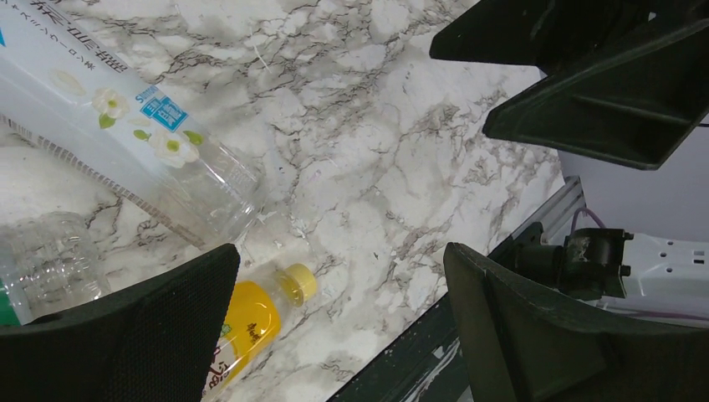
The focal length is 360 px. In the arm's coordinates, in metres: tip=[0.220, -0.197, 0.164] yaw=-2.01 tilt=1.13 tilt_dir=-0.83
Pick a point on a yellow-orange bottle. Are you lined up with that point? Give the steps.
Yellow-orange bottle: at (267, 296)
Spot straight below the gripper: (213, 249)
Error right in the image ≈ 0.023 m
Error up in the image ≈ -0.032 m
Image right, in the arm's axes = (cos(yaw), sin(yaw)) = (cos(-2.01), sin(-2.01)) = (-0.425, -0.905)
Image up, in the arm's axes = (-sin(yaw), cos(yaw)) = (0.905, -0.425)
Move = error right × image right + error up × image up = 0.023 × (-0.425, -0.905) + (-0.032) × (0.905, -0.425) = (-0.039, -0.007) m
Goal = tip + move = (0.220, -0.197) + (-0.039, -0.007) = (0.181, -0.204) m
Distance to move = √((-0.039)² + (-0.007)²) = 0.040 m
Lined up (within 0.02 m)? 0.040 ≥ 0.02, so no
